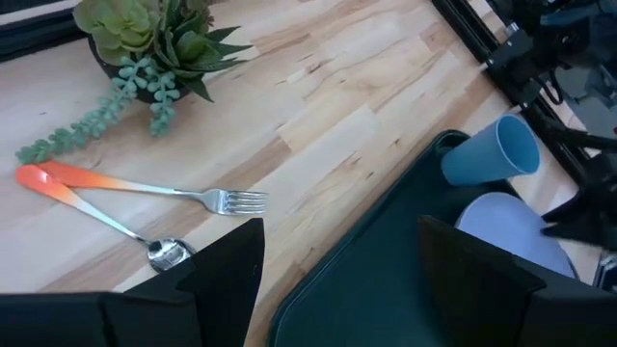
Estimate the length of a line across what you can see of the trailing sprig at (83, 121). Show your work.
True span ~ 13.1 cm
Opposite edges: (38, 162), (150, 63)
Apparent span = sqrt((150 - 38)**2 + (162 - 63)**2) = 149 px
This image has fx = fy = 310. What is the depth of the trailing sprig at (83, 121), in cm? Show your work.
Depth = focal length * true span / apparent span = 310 * 13.1 / 149 = 27.3 cm
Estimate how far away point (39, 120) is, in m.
0.28
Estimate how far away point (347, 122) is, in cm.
43.2
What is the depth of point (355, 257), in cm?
36.9
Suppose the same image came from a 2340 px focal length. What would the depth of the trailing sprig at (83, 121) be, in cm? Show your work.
Depth = focal length * true span / apparent span = 2340 * 13.1 / 149 = 205.7 cm
